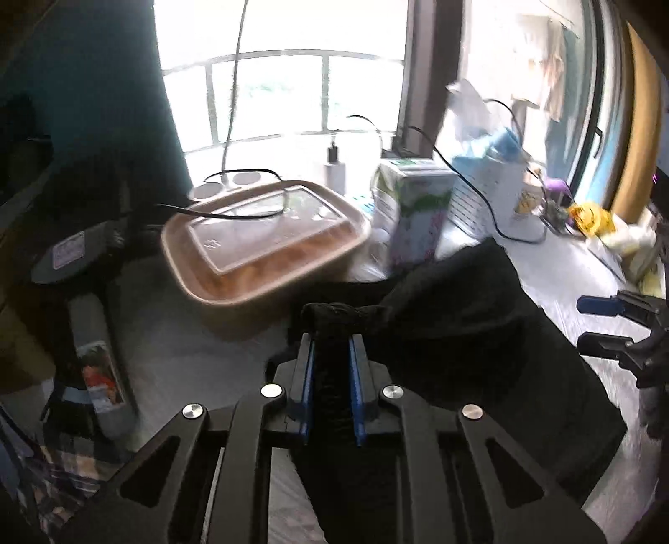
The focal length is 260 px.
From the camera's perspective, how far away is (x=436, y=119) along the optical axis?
313 mm

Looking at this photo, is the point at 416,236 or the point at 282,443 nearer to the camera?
the point at 282,443

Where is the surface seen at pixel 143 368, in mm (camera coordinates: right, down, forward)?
(-148, 72, 154)

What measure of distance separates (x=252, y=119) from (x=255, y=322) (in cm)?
178.3

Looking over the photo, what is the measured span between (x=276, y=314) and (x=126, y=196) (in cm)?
15.6

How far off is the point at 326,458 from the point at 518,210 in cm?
41.6

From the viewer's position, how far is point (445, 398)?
0.497 feet

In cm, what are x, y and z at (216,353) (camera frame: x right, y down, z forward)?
(-8.6, 5.8, 17.5)

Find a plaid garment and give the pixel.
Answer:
(50, 473)

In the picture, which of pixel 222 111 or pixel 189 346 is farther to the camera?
pixel 222 111

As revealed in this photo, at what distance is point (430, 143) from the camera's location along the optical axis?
32.6 cm

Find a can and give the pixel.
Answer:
(100, 364)

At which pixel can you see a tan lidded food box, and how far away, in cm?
(264, 243), 17.8 cm

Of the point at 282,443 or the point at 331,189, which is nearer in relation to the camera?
the point at 282,443

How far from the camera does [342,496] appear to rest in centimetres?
10.6

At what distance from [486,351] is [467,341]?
0.073ft

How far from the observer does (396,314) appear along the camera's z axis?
6.70 inches

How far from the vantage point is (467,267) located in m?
0.219

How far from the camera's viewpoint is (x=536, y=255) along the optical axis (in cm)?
29.3

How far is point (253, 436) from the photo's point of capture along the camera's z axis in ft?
0.186
